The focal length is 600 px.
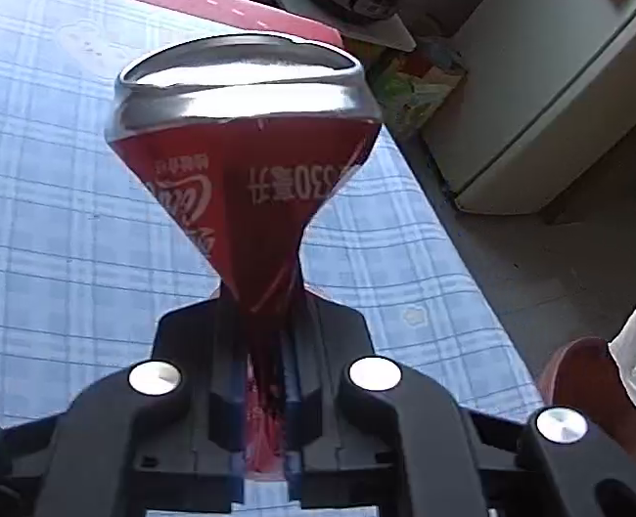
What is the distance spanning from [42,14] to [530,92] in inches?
57.35

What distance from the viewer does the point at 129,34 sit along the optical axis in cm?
45.3

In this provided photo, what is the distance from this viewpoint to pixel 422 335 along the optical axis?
439 mm

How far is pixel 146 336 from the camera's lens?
1.112 ft

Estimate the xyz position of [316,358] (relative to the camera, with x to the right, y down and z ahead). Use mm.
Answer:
(0, 15, 89)

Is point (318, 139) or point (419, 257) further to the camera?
point (419, 257)

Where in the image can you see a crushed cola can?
(246, 150)

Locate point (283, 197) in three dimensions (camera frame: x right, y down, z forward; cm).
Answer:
(-0.5, -0.9, 9.0)

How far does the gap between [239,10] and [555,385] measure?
48.6 cm

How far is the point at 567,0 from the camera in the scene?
1447mm

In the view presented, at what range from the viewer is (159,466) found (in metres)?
0.072

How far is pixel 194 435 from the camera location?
78 millimetres

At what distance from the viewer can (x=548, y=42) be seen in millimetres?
1517

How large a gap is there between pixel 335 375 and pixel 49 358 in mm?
260

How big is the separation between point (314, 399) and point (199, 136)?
4.1cm

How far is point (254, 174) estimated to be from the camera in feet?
0.288

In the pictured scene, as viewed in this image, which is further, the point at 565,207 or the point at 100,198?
the point at 565,207

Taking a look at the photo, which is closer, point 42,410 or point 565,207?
point 42,410
